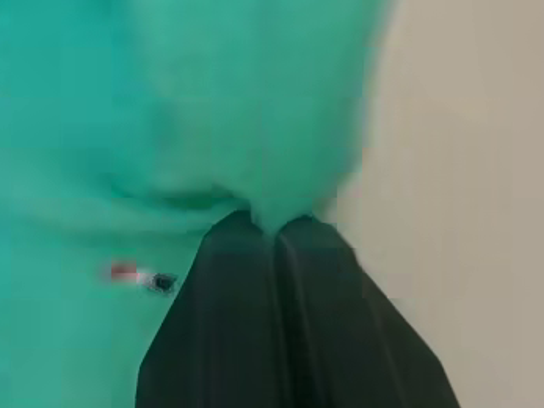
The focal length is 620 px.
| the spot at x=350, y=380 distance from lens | 6.3 centimetres |
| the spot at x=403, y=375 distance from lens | 6.5 centimetres |
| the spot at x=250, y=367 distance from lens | 6.3 centimetres |
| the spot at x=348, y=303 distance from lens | 7.0 centimetres |
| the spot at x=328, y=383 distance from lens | 6.3 centimetres |
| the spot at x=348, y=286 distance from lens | 7.2 centimetres |
